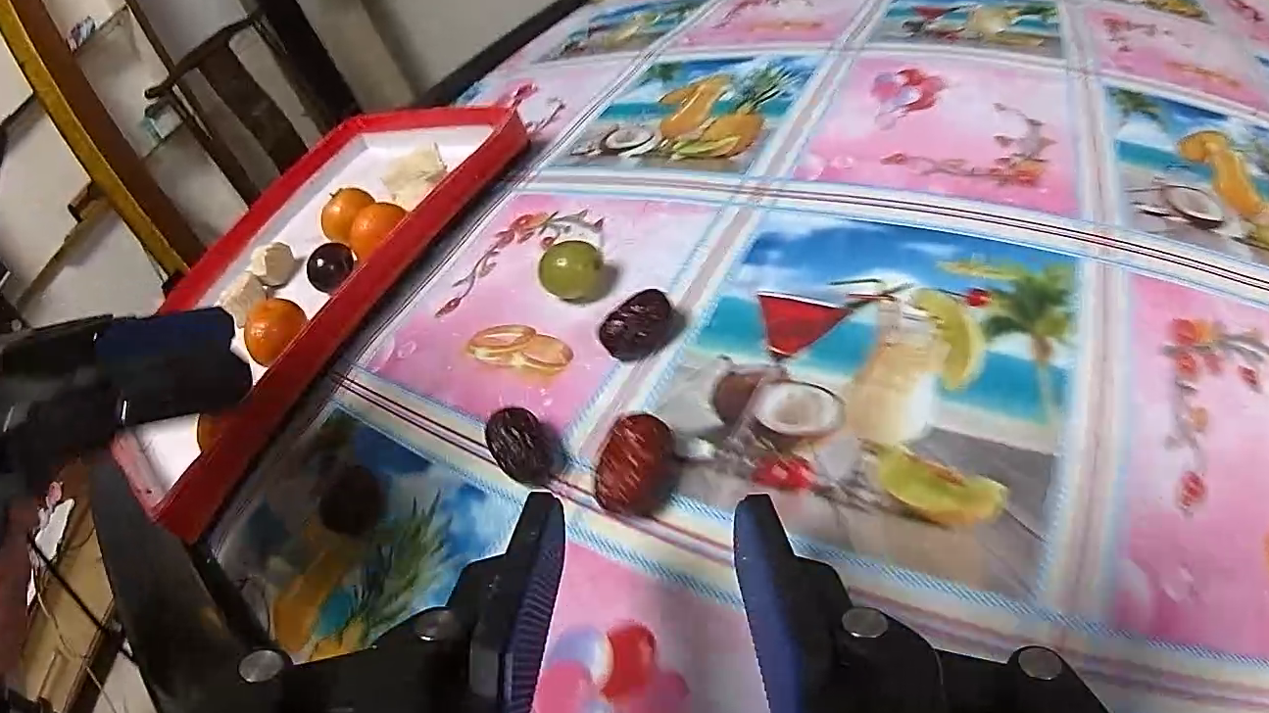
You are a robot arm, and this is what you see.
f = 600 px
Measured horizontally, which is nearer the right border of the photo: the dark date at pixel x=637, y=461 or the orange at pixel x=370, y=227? The dark date
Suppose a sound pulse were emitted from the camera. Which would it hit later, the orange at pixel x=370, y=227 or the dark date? The orange
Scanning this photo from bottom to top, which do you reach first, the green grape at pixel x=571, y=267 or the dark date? The dark date
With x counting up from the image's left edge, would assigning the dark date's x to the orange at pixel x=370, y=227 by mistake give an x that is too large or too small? Too large
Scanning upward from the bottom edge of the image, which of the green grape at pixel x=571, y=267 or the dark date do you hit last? The green grape
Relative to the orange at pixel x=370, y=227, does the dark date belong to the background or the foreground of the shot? The foreground
